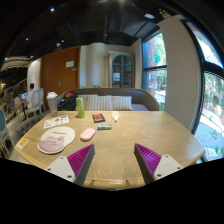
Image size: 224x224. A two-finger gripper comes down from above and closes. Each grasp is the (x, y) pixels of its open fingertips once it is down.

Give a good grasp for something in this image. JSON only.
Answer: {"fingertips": [[79, 136], [93, 138]]}

